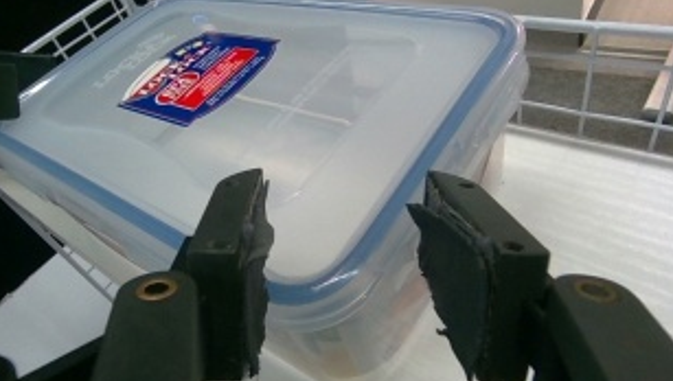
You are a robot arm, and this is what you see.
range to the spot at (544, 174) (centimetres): 45.4
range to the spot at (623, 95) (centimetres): 147.2
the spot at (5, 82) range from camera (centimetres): 19.2
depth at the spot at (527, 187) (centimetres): 44.7
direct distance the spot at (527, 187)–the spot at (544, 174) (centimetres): 2.3
